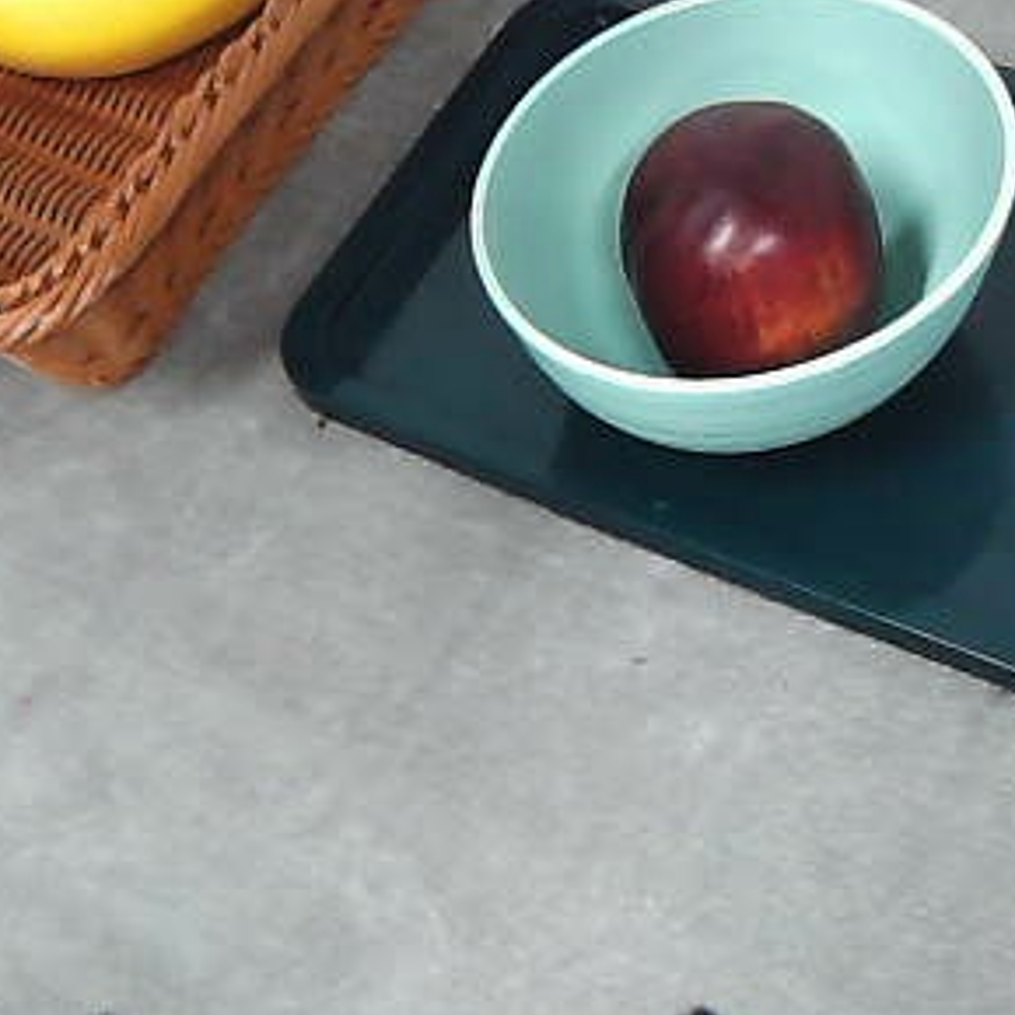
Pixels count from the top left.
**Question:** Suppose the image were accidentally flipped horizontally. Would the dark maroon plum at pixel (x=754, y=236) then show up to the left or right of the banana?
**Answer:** Left.

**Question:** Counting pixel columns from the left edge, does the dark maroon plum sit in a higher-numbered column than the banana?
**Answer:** Yes.

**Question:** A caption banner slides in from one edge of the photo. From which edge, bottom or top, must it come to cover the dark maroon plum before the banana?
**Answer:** Bottom.

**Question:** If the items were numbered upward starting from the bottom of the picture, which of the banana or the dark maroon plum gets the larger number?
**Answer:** The banana.

